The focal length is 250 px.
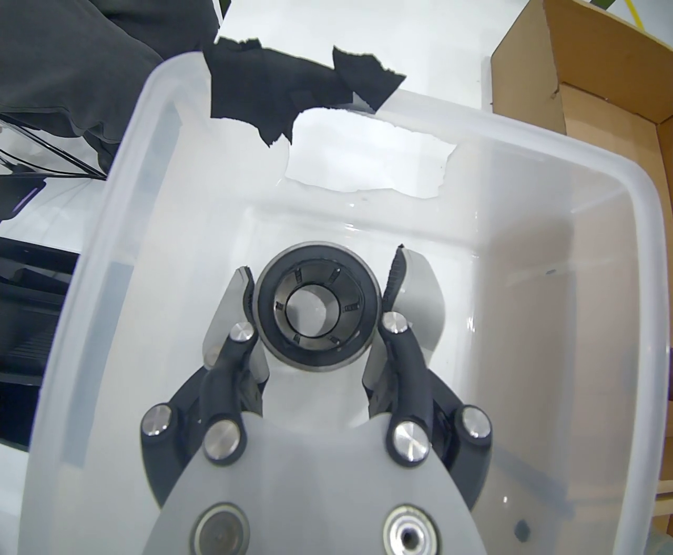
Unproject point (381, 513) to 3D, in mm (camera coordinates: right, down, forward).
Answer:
(11, 48, 46)

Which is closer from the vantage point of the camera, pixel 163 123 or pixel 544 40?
pixel 163 123

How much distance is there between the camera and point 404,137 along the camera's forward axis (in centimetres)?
19.9

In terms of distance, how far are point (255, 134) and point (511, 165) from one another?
0.110m

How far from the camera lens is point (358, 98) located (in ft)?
0.282

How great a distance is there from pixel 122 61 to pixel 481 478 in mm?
476

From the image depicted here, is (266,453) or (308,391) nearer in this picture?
(266,453)

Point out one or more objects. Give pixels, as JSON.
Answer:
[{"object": "clear plastic bin", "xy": [578, 153]}, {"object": "black-rimmed bearing", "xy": [279, 325]}]

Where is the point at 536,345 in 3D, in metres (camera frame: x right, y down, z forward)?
(0.108, 0.040, 0.123)

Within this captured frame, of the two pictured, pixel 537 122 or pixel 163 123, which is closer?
pixel 163 123

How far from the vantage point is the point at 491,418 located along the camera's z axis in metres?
0.141

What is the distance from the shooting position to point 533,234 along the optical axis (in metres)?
0.134

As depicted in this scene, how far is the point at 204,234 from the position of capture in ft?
0.524

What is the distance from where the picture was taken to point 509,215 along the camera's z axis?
13.4 cm

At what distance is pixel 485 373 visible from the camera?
0.154 metres

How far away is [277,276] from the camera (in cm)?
11.0

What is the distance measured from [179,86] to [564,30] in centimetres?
29.0

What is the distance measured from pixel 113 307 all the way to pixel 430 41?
0.311m
